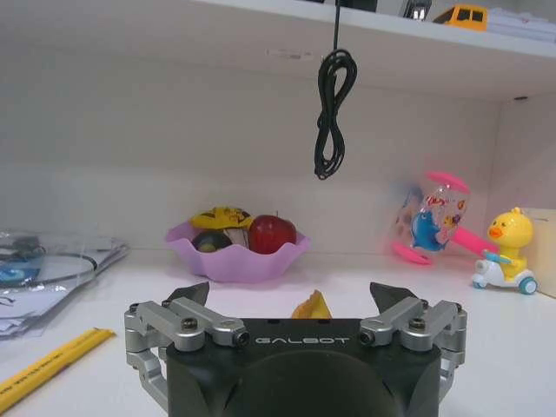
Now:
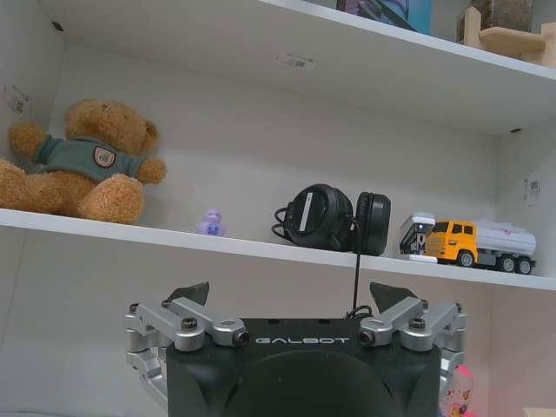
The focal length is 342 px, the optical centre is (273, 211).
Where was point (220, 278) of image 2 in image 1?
[196, 95]
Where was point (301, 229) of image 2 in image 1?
out of view
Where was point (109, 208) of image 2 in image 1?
out of view
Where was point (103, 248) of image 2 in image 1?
[61, 63]
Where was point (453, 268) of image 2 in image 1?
[453, 29]
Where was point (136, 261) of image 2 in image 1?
[101, 77]
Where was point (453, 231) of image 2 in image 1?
[459, 17]
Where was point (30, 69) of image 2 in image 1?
out of view
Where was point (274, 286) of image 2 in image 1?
[257, 104]
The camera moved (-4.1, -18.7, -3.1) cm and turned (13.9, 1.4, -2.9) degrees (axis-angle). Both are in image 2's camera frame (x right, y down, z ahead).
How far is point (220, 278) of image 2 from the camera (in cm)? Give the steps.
In image 1: (196, 95)
Lens distortion: small
Corrected for the turn = (196, 95) rotated by (-13.9, -1.4, 2.9) degrees = (195, 178)
Shift in y = 178 − 278 = -100 px
Pixels from centre = 178 − 211 = -33 px
Depth = (focal length × move down − pixels from centre × move ahead) ÷ shift = (342 × (-18.7) − (-33) × (-3.1)) ÷ (-100) = (-6395.4 − 102.3) ÷ (-100) = -6497.7 ÷ (-100) = 65.0 cm
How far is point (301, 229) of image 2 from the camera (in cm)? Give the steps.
In image 1: out of view, so can't triangulate
Estimated depth ≈ 49.1 cm
